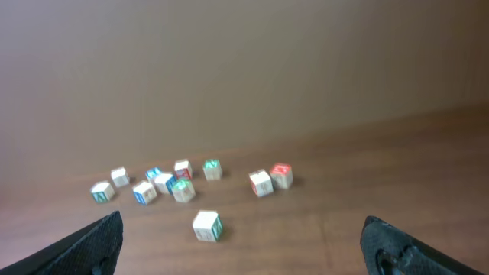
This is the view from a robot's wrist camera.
From the camera's view, which side of the ball cube at x=102, y=191 should you push, left or right, to slide it away from the pale cube at x=280, y=172?

Right

If a box is put right beside the ball cube at x=102, y=191 on its right-hand side in the picture, is it horizontally closer to the pale cube at x=280, y=172 than the ball cube at x=102, y=191 is?

Yes

